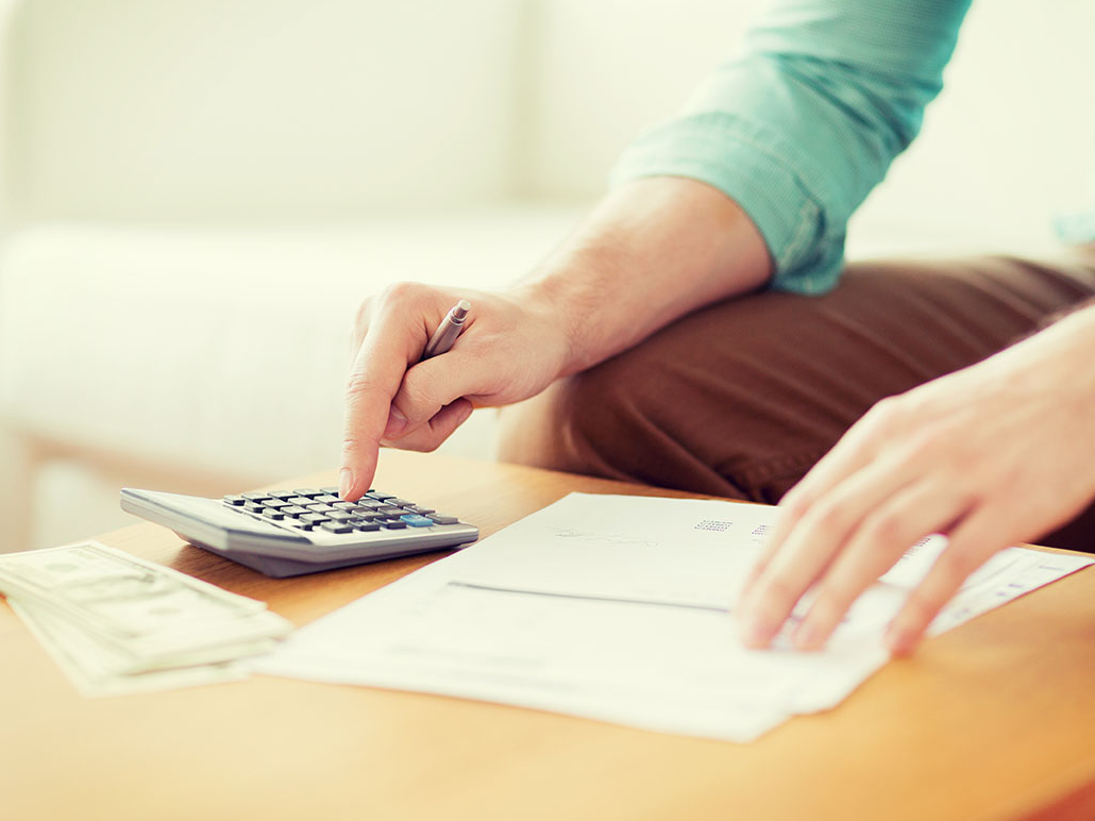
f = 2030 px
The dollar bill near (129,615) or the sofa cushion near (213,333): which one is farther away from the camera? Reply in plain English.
It's the sofa cushion.
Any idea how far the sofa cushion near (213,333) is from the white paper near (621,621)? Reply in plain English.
About 0.905 m.
